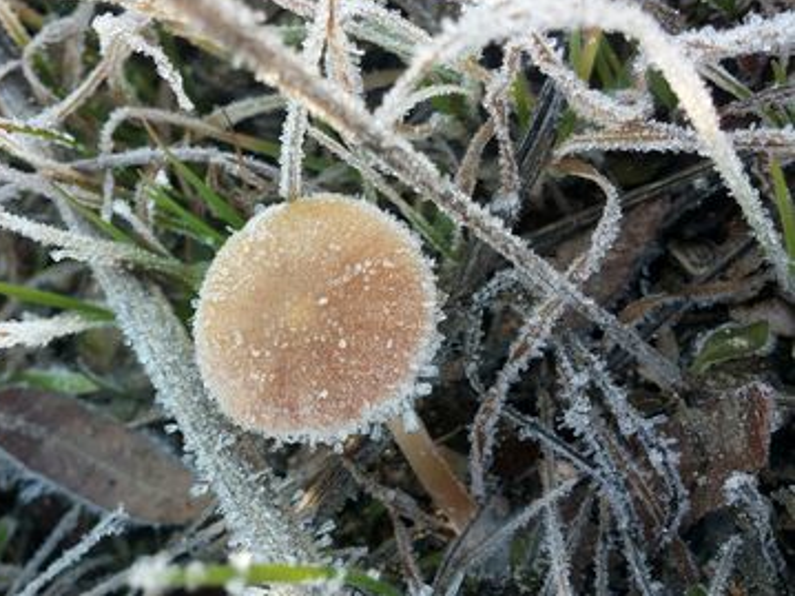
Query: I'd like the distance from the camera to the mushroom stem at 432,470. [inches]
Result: 8.0 in
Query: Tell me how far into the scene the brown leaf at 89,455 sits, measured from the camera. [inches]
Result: 8.9 in
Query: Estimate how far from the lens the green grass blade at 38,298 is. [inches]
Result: 8.4 in
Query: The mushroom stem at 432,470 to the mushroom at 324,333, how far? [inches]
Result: 1.4 in
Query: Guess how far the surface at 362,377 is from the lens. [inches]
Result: 6.8 in
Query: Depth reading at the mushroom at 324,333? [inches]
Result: 6.8 in
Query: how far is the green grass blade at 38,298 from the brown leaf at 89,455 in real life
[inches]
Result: 0.9 in
